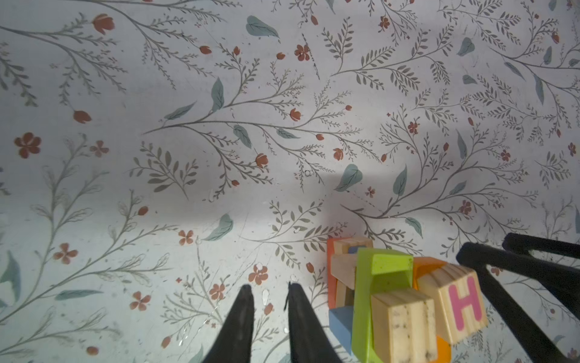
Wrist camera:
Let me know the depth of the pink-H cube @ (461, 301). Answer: about 0.114 metres
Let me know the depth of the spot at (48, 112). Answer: about 0.154 metres
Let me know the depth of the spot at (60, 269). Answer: about 0.149 metres
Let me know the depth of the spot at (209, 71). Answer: about 0.182 metres
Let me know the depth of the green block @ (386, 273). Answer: about 0.121 metres
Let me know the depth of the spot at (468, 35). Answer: about 0.253 metres
